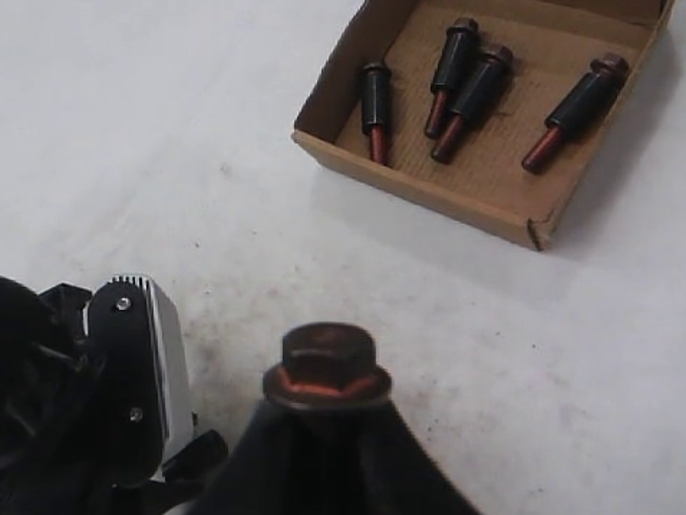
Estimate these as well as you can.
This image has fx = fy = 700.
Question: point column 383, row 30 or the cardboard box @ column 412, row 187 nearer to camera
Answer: The cardboard box @ column 412, row 187

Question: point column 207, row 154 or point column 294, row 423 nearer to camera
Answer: Point column 294, row 423

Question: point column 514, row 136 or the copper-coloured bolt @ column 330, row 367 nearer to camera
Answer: The copper-coloured bolt @ column 330, row 367

